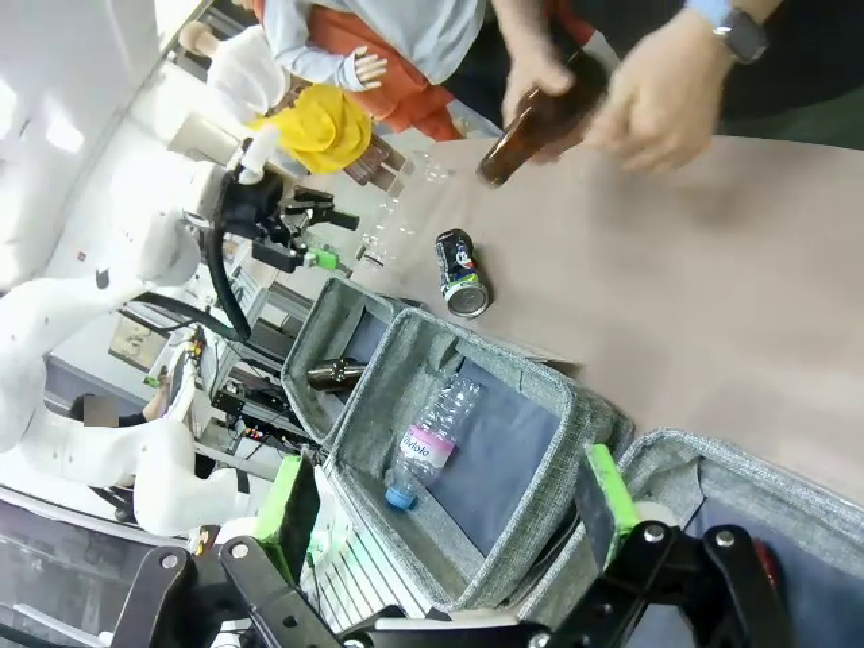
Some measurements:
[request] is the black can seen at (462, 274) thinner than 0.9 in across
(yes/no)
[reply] No
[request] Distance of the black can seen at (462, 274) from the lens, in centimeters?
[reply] 63 cm
